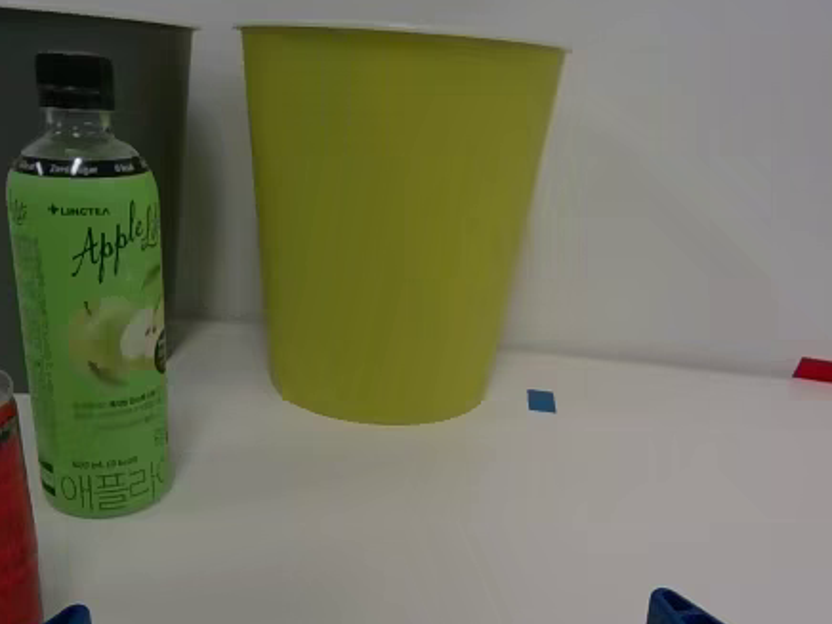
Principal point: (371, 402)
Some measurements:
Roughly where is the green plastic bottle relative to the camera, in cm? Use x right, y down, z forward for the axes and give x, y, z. [-11.6, -7.0, 30.4]
